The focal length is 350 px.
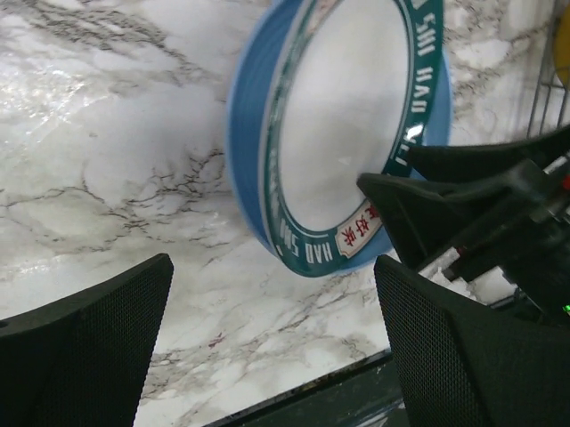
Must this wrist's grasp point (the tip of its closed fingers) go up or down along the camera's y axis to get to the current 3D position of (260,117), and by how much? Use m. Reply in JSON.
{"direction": "up", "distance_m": 0.075}

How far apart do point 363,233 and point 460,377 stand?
0.194 meters

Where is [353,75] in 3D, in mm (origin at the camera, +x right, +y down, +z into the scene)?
(45, -97, 236)

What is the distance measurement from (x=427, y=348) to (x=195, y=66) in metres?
0.208

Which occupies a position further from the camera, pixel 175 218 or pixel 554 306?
pixel 175 218

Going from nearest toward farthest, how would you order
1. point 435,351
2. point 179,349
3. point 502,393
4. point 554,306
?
1. point 502,393
2. point 435,351
3. point 554,306
4. point 179,349

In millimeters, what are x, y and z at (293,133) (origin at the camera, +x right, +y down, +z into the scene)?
(4, -53, 220)

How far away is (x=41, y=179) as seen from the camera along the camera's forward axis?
0.200 metres

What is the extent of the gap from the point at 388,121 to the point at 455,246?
11.8 cm

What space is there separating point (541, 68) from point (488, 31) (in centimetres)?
9.7

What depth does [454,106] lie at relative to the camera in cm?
33.1

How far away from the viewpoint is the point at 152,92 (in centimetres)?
21.5

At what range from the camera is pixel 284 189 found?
22.3 cm

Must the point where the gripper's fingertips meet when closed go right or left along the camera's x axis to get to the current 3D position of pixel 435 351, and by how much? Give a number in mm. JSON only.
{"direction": "right", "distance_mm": 45}

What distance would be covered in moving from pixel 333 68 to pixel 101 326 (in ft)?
0.650

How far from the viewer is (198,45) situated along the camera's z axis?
0.723 feet

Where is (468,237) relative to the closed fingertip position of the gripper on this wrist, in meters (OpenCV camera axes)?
(0.102, -0.009, 0.033)

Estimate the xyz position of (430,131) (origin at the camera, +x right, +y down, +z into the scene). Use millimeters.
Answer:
(115, -70, 279)

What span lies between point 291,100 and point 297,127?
0.056 feet

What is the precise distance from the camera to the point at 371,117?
25.8cm

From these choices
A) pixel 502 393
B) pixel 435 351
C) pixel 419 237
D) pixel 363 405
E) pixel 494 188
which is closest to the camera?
pixel 502 393

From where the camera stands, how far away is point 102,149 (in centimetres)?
21.0

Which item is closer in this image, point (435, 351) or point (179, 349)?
point (435, 351)

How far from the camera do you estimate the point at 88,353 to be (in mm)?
89

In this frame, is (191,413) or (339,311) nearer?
(191,413)

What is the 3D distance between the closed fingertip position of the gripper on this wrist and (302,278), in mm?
154

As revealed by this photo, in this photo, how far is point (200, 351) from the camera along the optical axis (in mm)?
272
